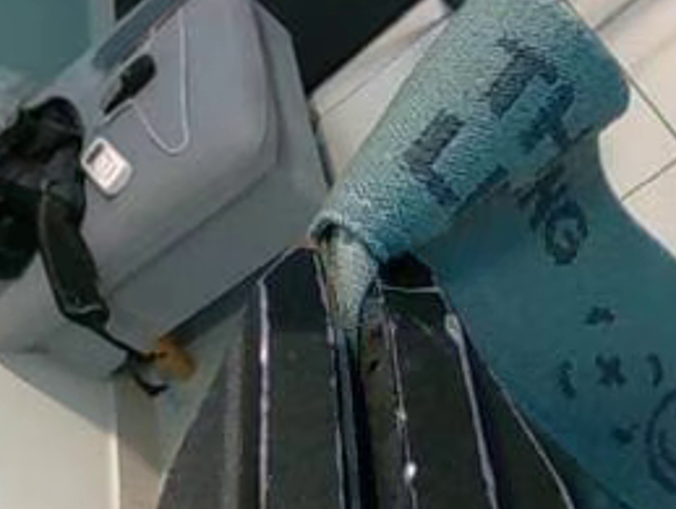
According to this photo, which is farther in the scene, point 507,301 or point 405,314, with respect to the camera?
point 507,301

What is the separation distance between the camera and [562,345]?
130 millimetres

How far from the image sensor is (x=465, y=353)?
0.287ft

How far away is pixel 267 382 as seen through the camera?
0.278ft

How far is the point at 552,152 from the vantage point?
11.2cm

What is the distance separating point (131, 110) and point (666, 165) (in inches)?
26.04

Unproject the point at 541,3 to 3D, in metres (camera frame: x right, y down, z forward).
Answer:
(0.021, -0.026, 0.111)

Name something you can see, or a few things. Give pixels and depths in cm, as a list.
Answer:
- grey-green garment (596, 301): 13.3 cm

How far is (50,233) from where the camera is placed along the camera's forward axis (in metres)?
1.274

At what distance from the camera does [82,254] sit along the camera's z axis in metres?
1.282

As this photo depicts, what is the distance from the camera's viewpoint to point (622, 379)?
13.4 cm

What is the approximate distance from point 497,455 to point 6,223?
1.304 meters

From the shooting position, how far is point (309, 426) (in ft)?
0.267

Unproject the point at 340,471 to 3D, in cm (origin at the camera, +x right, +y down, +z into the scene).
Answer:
(0.0, 1.5, 7.8)

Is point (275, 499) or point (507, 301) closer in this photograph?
point (275, 499)

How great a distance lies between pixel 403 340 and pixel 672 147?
4.000ft

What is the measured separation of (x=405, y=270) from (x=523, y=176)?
0.064 ft

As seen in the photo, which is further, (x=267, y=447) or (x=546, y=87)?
(x=546, y=87)
